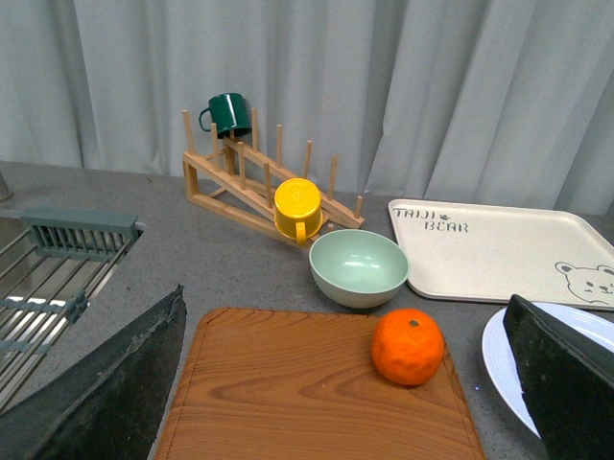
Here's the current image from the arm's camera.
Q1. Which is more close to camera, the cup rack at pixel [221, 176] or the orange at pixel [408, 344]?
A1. the orange

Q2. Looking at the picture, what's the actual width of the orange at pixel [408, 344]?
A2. 0.071 m

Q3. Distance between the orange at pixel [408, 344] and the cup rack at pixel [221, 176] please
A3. 0.427 m

